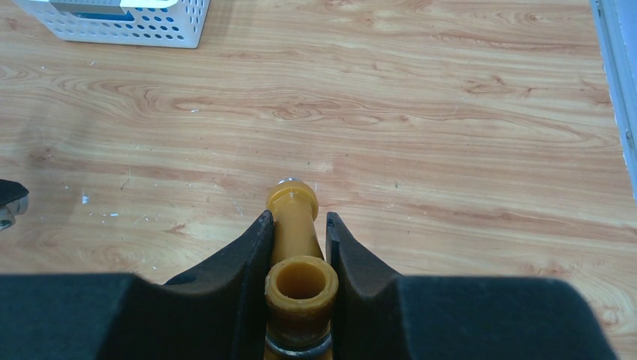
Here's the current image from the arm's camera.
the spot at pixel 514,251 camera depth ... 13.5 inches
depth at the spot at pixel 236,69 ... 16.7 inches
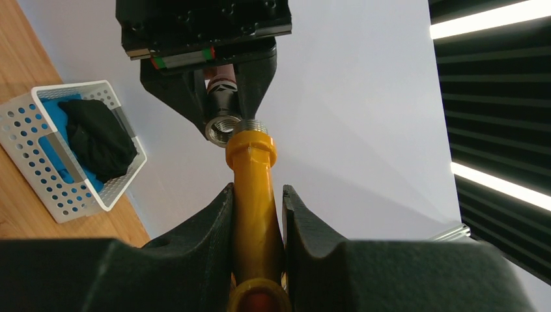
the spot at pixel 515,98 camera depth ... 73.5 inches
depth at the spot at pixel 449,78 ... 91.3 inches
